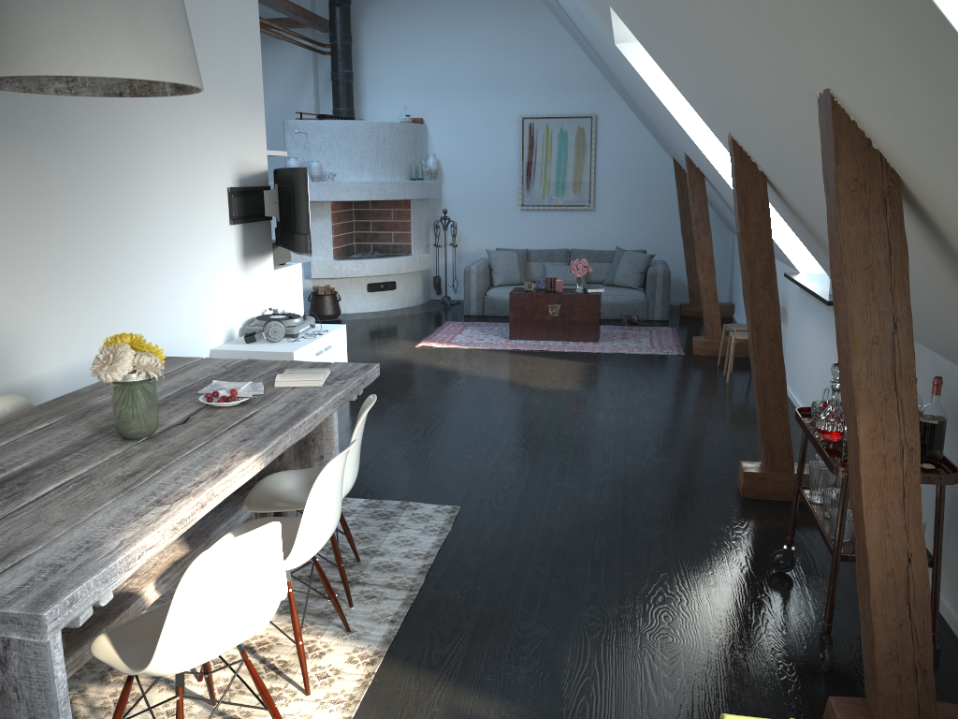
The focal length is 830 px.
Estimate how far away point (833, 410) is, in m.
2.974
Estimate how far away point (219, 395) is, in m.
3.295
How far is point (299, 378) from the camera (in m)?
3.660
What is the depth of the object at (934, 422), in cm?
275.7
